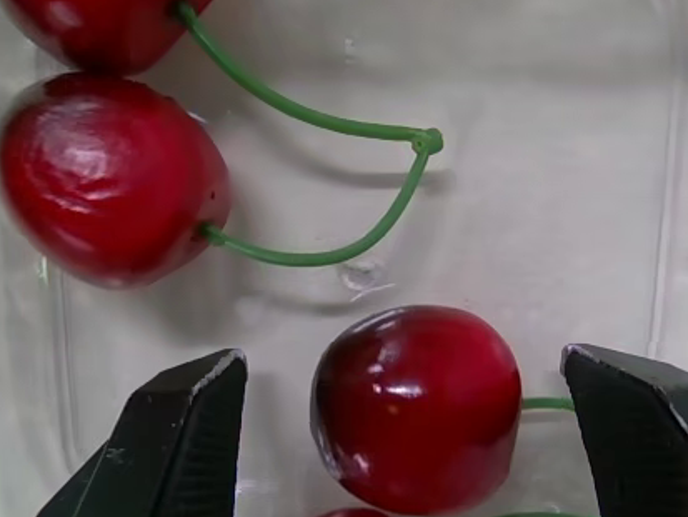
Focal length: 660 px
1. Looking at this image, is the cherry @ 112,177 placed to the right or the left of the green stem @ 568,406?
Left
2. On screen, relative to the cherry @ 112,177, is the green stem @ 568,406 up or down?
Down
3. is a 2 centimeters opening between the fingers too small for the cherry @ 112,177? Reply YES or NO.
YES
